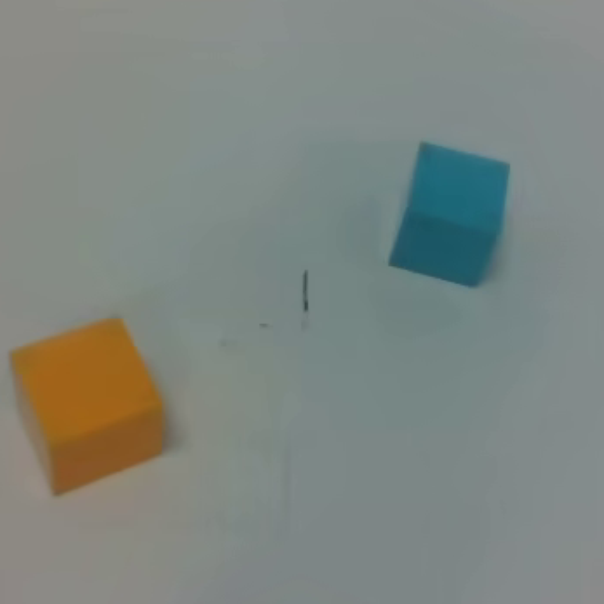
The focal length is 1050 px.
Is the orange block at column 87, row 401 more than 3in wide, edge to edge?
Options: No | Yes
No
Between the orange block at column 87, row 401 and the counter at column 528, row 449, what's closest to the camera?
Options: the orange block | the counter
the orange block
